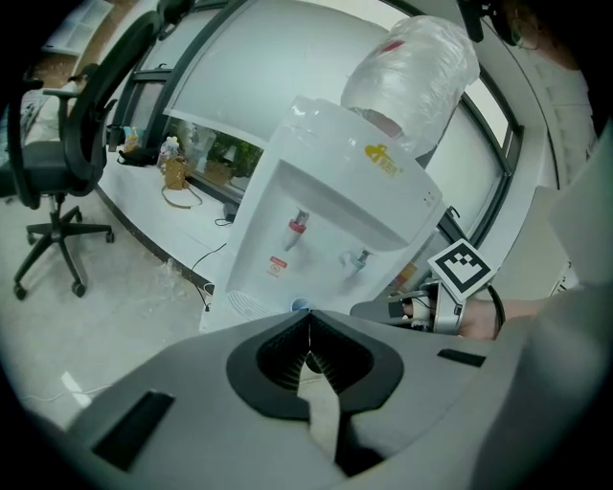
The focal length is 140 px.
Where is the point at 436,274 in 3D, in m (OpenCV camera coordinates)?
(0.157, 0.037, 0.140)

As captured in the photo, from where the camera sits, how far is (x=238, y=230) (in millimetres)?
228

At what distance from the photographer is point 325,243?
26.0 centimetres

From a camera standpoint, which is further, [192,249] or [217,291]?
[192,249]

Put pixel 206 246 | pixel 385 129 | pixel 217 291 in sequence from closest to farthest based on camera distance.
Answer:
1. pixel 385 129
2. pixel 217 291
3. pixel 206 246

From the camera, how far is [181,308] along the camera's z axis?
20.70 inches

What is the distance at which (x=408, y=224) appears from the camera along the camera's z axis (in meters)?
0.20

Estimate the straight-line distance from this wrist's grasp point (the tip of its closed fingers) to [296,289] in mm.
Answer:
200

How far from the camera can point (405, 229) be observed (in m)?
0.20

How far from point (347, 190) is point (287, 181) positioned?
0.295ft

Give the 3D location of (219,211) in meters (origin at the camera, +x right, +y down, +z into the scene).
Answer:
(-0.474, -0.177, 0.701)

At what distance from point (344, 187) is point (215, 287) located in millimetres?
325

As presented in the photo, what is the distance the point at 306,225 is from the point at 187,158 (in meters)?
1.22

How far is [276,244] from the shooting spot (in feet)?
0.87

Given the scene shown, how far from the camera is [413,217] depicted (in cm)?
19.6

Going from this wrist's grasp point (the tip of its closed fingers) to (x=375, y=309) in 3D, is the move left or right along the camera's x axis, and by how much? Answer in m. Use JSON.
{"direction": "right", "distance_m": 0.087}

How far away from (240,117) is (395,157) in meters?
0.96

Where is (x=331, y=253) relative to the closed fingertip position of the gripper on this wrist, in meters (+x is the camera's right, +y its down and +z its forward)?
(0.037, -0.036, 0.157)

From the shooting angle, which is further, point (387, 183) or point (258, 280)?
point (258, 280)

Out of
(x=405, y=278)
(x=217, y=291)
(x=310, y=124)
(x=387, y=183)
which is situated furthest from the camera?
(x=405, y=278)

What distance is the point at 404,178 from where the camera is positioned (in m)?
0.17

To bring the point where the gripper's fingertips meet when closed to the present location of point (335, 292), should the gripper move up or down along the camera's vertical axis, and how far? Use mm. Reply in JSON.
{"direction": "down", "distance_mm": 52}

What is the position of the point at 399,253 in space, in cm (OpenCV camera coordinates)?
(16.4, 1.7, 23.2)

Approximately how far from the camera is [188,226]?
1.793ft

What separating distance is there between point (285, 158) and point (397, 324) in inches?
10.50

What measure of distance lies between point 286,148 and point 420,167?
0.20 metres

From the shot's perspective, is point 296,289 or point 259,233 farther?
point 296,289
